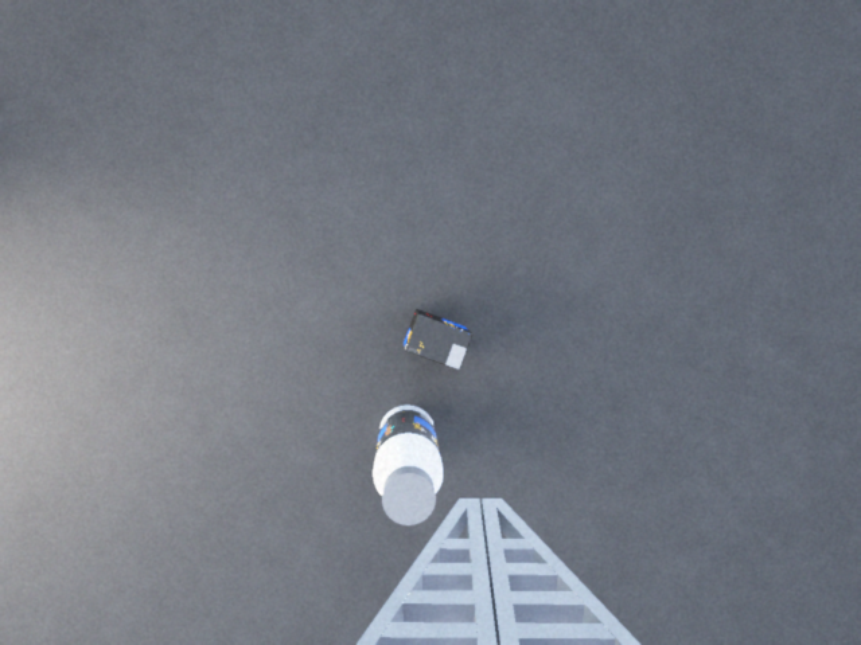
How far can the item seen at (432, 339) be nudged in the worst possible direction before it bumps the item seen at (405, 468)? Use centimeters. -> 4.7
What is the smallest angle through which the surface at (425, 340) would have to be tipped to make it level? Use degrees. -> 0
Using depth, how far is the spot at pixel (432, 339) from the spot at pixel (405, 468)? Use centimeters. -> 9.1
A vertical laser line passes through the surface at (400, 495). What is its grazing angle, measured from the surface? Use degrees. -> 90
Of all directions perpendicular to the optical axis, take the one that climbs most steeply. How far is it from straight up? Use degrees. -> 85
